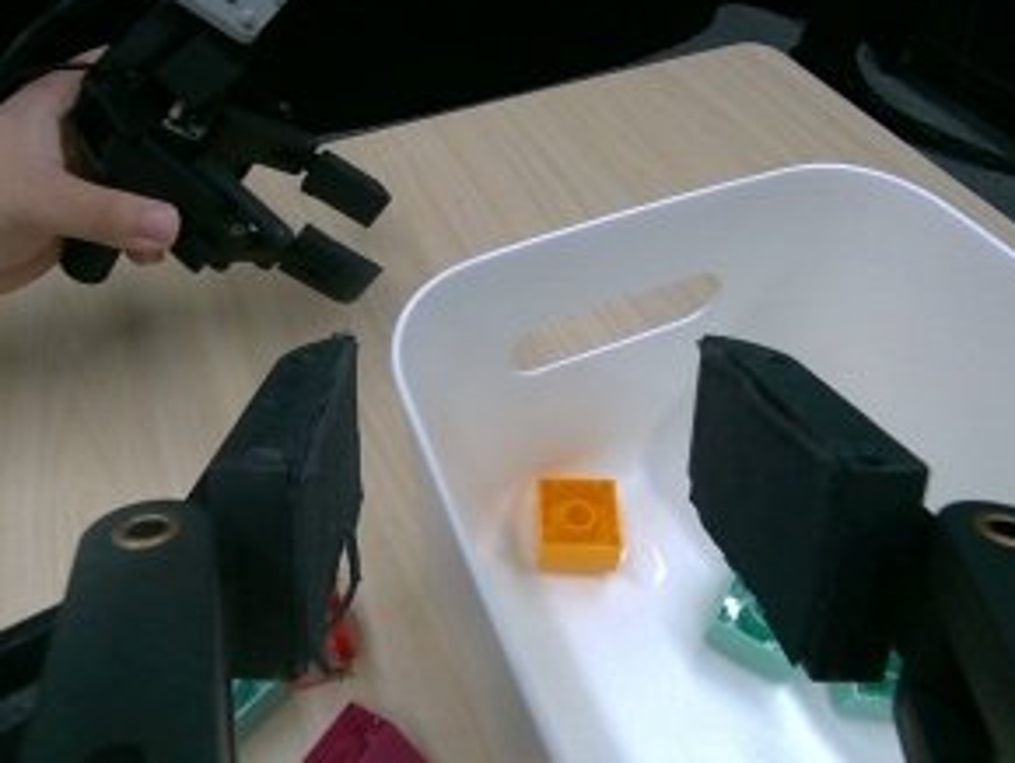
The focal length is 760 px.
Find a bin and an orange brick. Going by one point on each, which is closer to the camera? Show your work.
Bin: pixel (841, 187), depth ≈ 24.6 cm
Orange brick: pixel (579, 523), depth ≈ 30.0 cm
Comparison: 24.6 < 30.0
Closer: bin
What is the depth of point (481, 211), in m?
0.454
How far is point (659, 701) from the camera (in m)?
0.273
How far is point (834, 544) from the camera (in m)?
0.071
